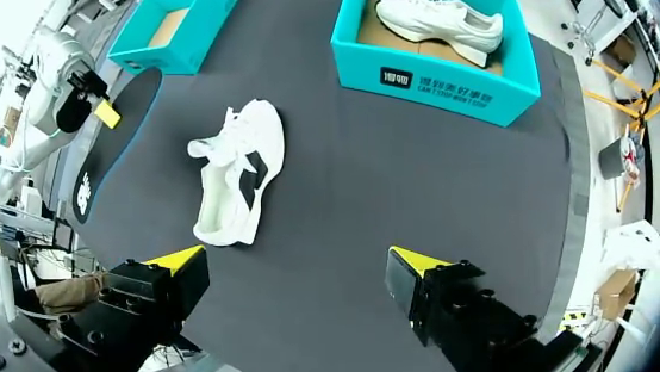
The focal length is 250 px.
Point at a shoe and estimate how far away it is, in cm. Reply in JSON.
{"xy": [247, 153], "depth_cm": 43.2}
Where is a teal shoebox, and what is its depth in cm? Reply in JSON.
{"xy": [377, 62], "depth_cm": 37.7}
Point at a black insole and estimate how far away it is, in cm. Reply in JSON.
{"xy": [132, 104], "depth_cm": 28.9}
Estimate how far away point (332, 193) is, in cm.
45.0
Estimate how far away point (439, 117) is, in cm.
42.8
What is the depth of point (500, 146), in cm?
37.7
